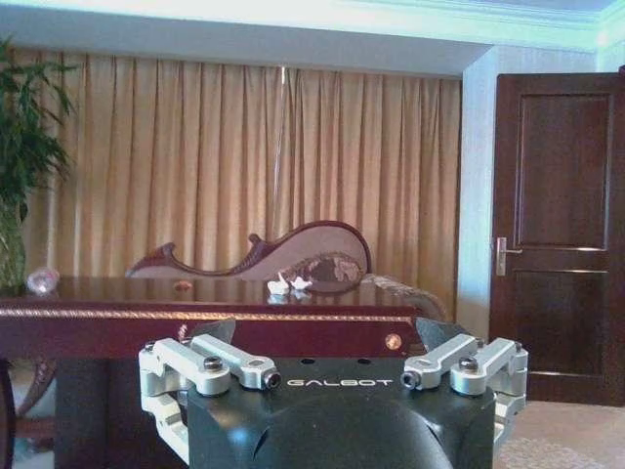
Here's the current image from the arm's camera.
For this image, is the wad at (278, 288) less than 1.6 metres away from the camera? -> yep
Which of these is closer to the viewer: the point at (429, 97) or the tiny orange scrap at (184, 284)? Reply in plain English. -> Should be the tiny orange scrap at (184, 284).
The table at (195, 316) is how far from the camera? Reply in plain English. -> 0.99 metres, roughly.
